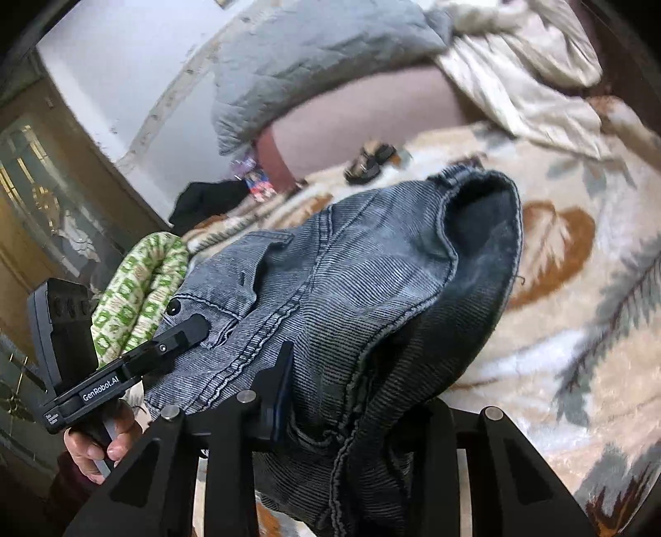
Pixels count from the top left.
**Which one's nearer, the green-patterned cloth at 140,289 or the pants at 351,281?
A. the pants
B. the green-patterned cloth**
A.

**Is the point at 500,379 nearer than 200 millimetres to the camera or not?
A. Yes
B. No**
A.

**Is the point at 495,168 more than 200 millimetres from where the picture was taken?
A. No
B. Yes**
B.

